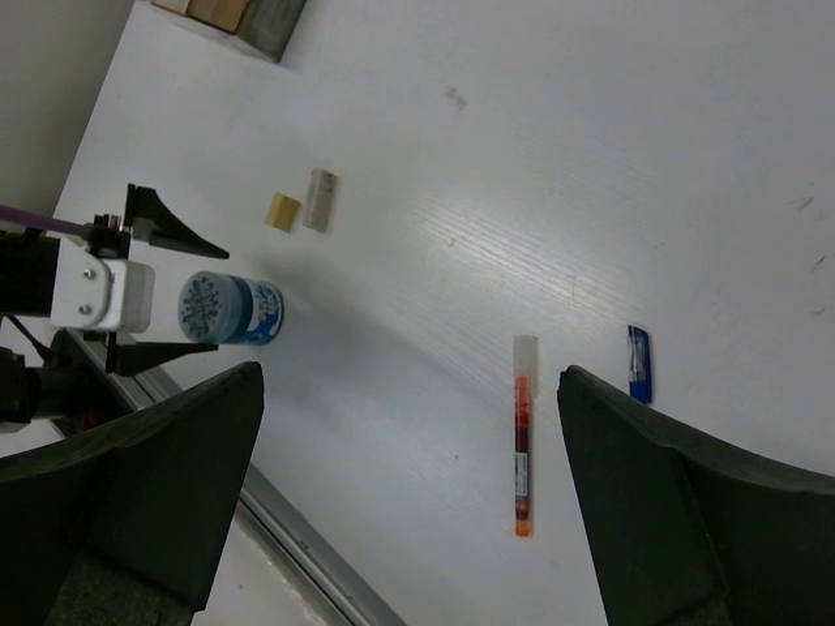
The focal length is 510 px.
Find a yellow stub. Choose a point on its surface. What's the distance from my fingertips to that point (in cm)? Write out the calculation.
Where the fingertips would meet: at (408, 375), depth ≈ 14.9 cm
Yellow stub: at (282, 209), depth ≈ 48.6 cm
Forward = object depth - fingertip depth = 48.6 - 14.9 = 33.7 cm
Right of the fingertips ≈ -13.4 cm
Down from the fingertips ≈ -11.4 cm
Distance = √(forward² + right² + down²) = √(33.7² + (-13.4)² + (-11.4)²) = 38.0 cm
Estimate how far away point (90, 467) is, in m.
0.075
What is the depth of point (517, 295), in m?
0.381
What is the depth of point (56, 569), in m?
0.068
